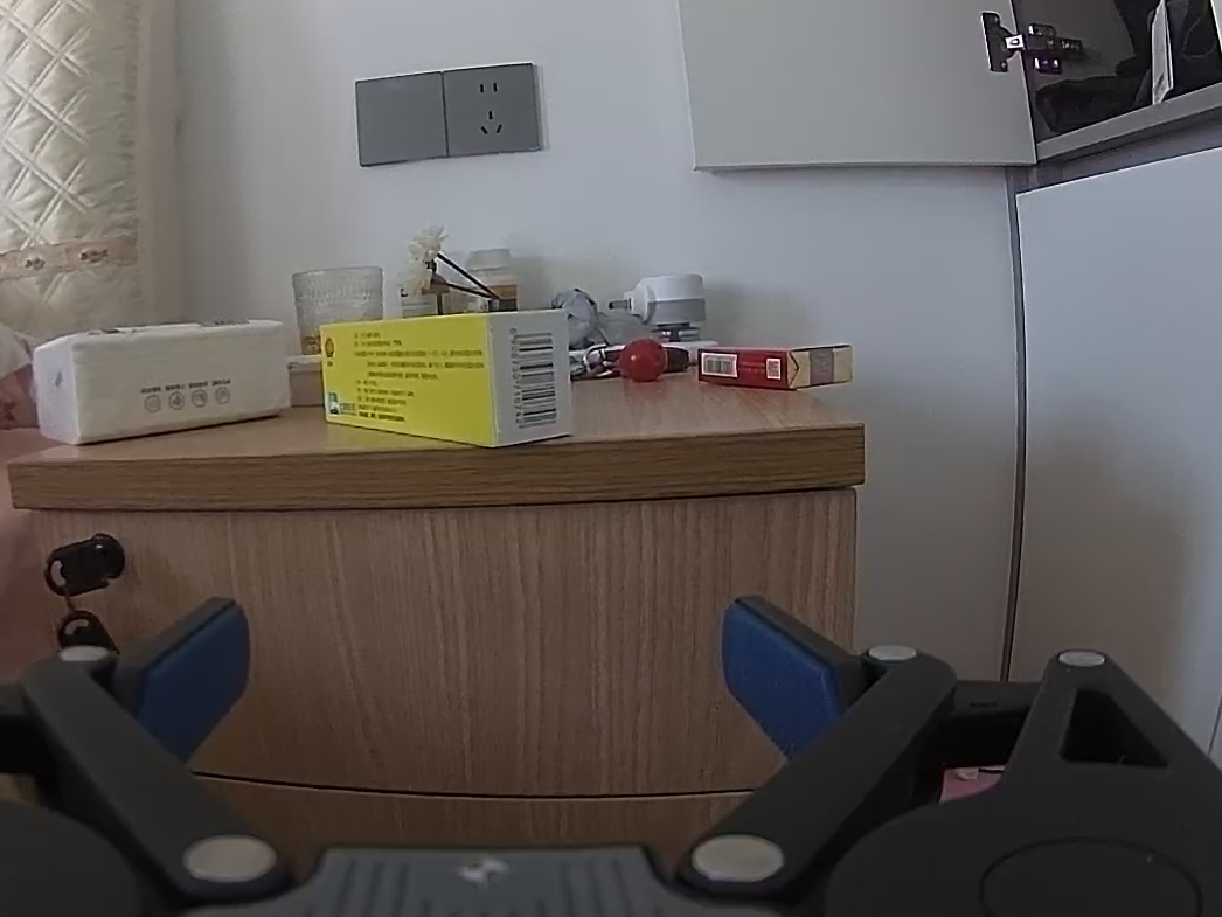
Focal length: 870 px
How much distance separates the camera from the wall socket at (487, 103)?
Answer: 30.8 inches
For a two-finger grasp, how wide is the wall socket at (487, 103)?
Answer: 3.4 inches
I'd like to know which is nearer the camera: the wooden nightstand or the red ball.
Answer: The wooden nightstand
